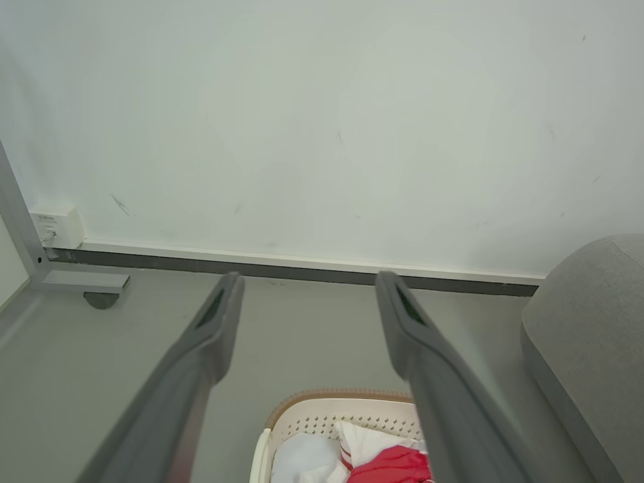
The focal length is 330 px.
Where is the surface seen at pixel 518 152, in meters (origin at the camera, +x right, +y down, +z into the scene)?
(0.412, -0.187, 0.711)

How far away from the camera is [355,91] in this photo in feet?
2.065

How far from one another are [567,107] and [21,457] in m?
1.128

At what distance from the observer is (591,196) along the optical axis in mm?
779

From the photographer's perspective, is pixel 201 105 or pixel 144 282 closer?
pixel 201 105

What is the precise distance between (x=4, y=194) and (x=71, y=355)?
31.6 cm

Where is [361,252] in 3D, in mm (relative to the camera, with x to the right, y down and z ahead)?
(99, 29, 829)

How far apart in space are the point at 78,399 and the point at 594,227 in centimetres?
117.3

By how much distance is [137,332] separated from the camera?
0.646 meters

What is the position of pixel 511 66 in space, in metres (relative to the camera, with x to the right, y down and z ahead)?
(0.349, -0.323, 0.622)

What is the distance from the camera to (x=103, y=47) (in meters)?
0.559

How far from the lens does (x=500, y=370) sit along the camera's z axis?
0.696 m

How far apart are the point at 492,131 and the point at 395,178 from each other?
0.209m

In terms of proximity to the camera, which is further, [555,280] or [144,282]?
[144,282]

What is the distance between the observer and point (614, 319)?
19.13 inches

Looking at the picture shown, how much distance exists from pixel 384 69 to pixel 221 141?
13.37 inches

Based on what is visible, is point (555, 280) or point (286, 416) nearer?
point (286, 416)

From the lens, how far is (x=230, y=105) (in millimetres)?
627

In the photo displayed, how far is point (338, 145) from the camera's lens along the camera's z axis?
26.86 inches

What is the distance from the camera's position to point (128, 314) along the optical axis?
68.1 centimetres

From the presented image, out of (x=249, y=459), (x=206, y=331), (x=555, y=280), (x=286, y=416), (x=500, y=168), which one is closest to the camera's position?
(x=206, y=331)

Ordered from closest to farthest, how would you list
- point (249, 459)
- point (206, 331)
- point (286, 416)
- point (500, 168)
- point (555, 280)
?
point (206, 331) < point (286, 416) < point (249, 459) < point (555, 280) < point (500, 168)

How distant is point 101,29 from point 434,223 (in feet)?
2.514
